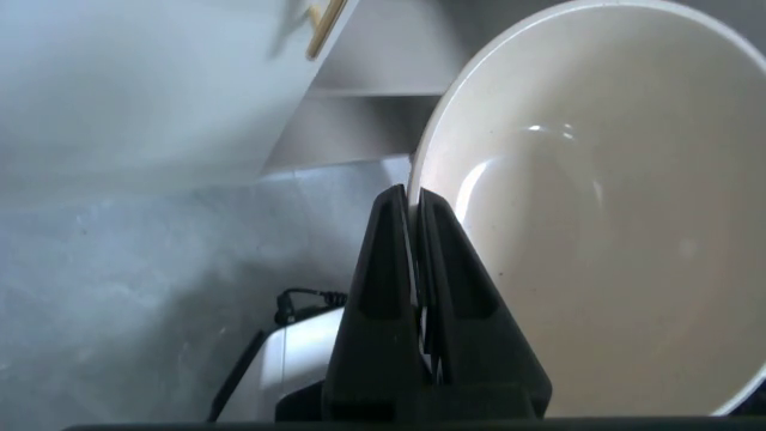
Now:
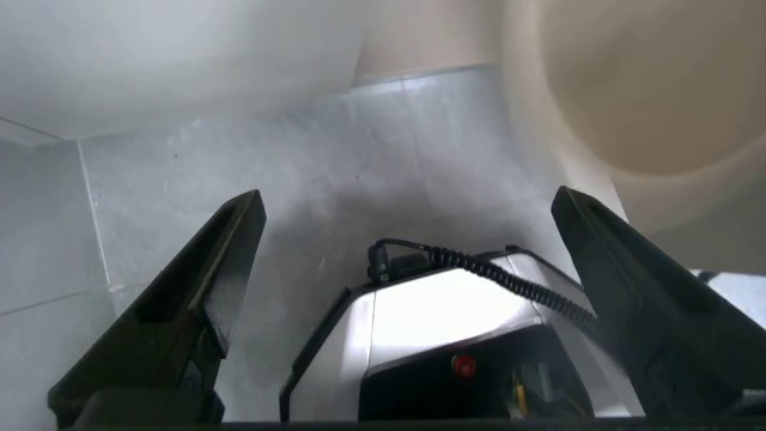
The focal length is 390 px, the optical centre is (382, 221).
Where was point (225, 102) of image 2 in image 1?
[154, 185]
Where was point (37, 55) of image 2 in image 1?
[32, 149]
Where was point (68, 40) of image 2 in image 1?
[68, 140]
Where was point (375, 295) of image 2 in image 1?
[285, 331]
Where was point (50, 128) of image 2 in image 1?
out of view
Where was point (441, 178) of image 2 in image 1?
[326, 247]
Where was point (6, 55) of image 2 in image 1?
[7, 149]
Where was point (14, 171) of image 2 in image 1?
out of view
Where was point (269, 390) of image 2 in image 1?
out of view
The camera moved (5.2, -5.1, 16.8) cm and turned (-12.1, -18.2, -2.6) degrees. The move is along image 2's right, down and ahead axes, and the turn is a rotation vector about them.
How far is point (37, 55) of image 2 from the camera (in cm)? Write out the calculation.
In image 1: (32, 149)
Lens distortion: small
Corrected for the turn = (32, 149) rotated by (12.1, 18.2, 2.6) degrees = (203, 70)
Shift in x = 203 - 37 = 166 px
Pixels from centre = 203 - 382 = -179 px
Depth = (focal length * move right - pixels from centre * move ahead) / shift = (390 * 5.2 - (-179) * 16.8) / 166 = (2028 - (-3007.2)) / 166 = 5035.2 / 166 = 30.3 cm
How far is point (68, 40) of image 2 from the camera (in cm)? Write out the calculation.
In image 1: (68, 140)
Lens distortion: small
Corrected for the turn = (68, 140) rotated by (12.1, 18.2, 2.6) degrees = (228, 61)
Shift in x = 228 - 68 = 160 px
Pixels from centre = 228 - 382 = -154 px
Depth = (focal length * move right - pixels from centre * move ahead) / shift = (390 * 5.2 - (-154) * 16.8) / 160 = (2028 - (-2587.2)) / 160 = 4615.2 / 160 = 28.8 cm
